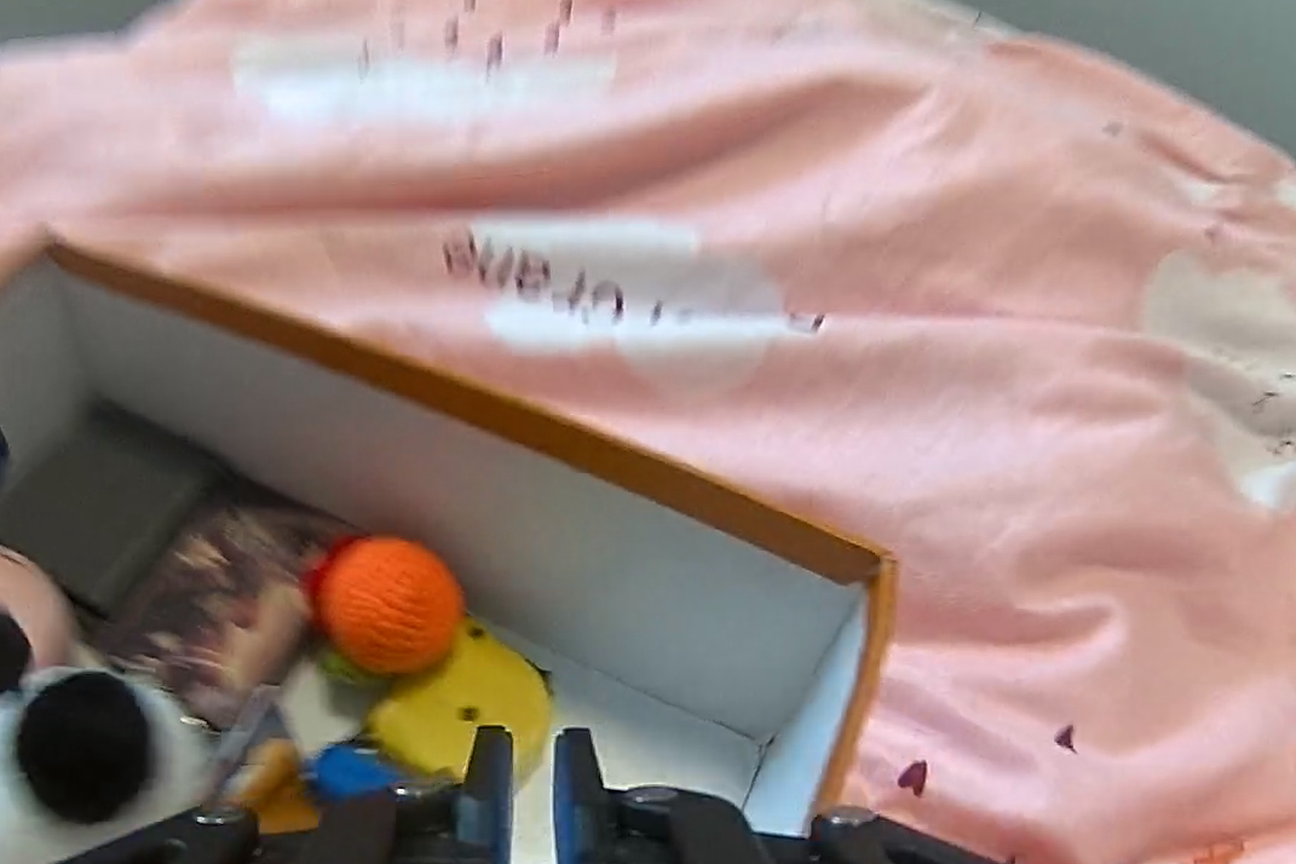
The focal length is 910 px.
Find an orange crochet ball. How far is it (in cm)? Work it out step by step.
Pixel: (391, 603)
Endpoints: (318, 579), (454, 631)
Apparent size = sqrt((454 - 318)^2 + (631 - 579)^2) = 146 px
Physical size: about 4.5 cm
Distance from the camera = focal length * physical size / apparent size = 910 * 4.5 / 146 = 28.0 cm
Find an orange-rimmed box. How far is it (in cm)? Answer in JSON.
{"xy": [504, 428], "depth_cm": 23.6}
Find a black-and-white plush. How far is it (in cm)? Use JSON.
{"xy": [86, 766], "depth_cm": 18.6}
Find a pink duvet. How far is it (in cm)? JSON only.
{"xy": [973, 226], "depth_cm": 36.2}
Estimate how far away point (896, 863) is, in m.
0.080
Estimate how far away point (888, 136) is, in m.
0.377
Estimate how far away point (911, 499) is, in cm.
31.1
